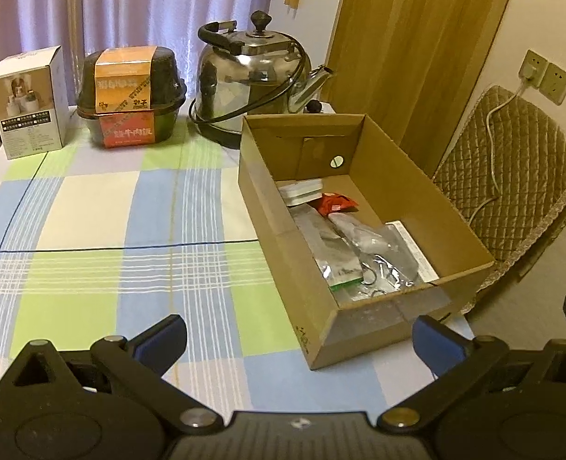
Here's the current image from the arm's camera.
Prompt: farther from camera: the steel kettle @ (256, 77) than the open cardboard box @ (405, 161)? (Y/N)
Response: Y

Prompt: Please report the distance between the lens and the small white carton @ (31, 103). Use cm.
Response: approximately 47.3 cm

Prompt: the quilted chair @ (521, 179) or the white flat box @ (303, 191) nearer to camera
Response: the white flat box

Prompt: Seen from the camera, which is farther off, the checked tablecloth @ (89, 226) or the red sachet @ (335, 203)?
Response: the red sachet

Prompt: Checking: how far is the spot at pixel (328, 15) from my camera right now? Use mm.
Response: approximately 737 mm

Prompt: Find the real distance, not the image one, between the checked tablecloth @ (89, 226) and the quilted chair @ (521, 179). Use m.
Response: approximately 0.911 m

